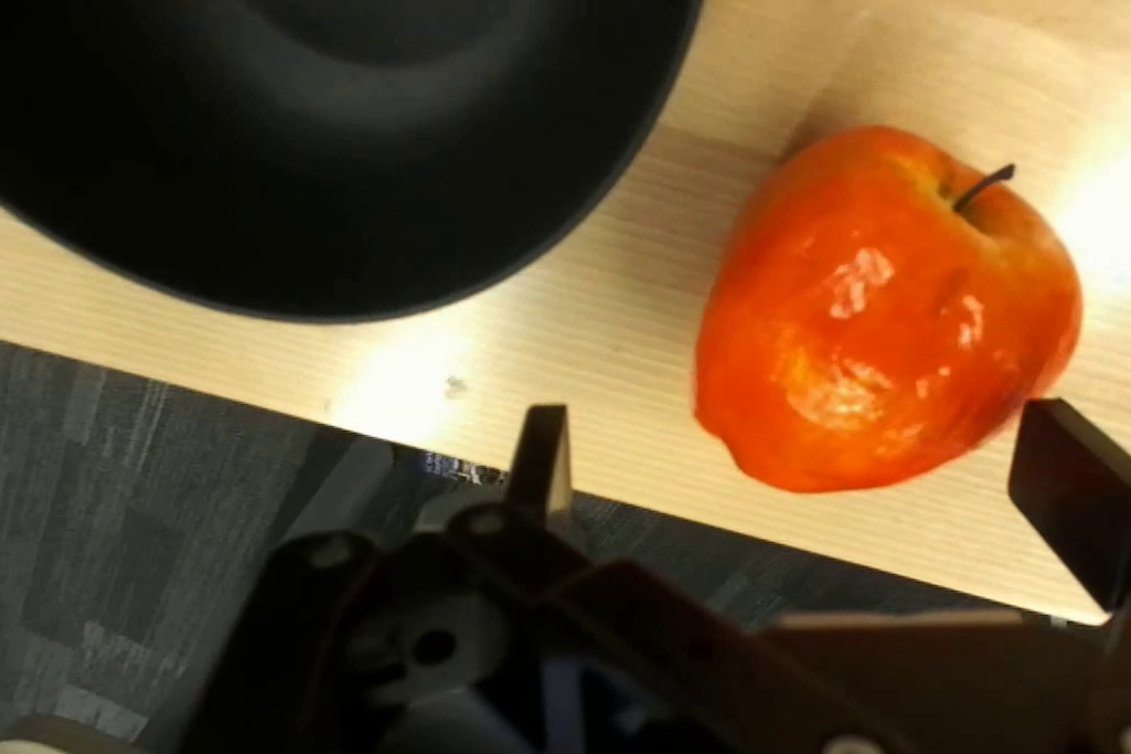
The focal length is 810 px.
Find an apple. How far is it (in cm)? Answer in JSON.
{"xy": [888, 319], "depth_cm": 15.3}
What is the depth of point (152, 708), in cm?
190.6
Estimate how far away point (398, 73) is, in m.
0.205
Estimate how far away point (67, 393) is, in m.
1.416
